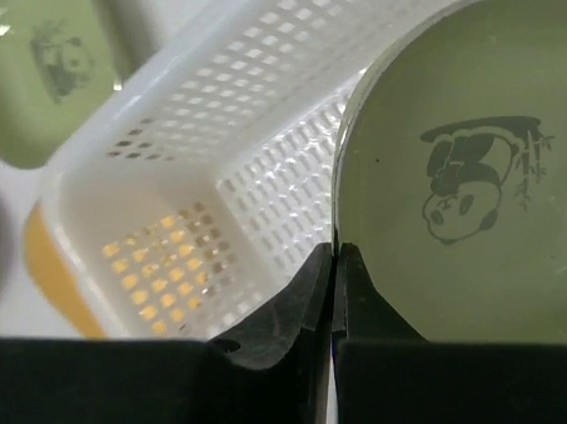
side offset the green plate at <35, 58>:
Left: 9.4 inches
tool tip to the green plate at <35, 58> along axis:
9.1 inches
